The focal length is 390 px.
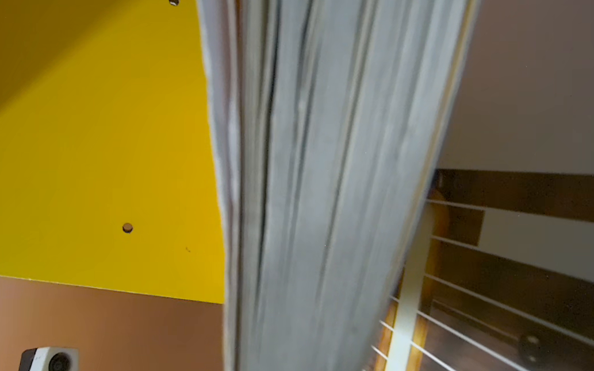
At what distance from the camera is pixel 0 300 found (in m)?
0.49

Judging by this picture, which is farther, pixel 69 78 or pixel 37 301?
pixel 37 301

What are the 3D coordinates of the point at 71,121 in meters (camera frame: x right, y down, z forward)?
(-0.125, -0.033, 0.212)

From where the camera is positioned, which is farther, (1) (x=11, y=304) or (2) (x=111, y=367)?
(2) (x=111, y=367)

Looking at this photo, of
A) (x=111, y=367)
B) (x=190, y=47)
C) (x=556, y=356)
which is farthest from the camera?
(x=111, y=367)

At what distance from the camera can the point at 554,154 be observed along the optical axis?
109 mm

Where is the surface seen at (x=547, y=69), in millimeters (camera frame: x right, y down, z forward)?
(72, -31, 117)

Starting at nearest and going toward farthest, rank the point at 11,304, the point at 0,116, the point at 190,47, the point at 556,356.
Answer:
1. the point at 556,356
2. the point at 0,116
3. the point at 190,47
4. the point at 11,304

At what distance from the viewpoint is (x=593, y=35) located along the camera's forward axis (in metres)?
0.11

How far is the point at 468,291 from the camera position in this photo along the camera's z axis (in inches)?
4.91

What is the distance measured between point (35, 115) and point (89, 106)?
27 millimetres

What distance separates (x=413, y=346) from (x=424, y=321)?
1.1 cm

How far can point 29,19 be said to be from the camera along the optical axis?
202mm

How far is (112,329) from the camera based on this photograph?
1.797 ft

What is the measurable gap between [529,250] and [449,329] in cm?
3.6

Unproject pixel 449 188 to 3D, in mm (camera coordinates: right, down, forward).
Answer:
(54, 1, 142)

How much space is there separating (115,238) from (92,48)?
10.0 cm

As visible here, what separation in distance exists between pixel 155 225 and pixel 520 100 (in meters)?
0.20

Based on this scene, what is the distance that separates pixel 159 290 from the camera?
234 mm

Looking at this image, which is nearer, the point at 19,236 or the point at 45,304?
the point at 19,236

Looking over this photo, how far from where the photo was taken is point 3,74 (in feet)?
0.65

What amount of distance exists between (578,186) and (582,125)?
1.5 cm

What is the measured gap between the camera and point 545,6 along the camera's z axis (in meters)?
0.12
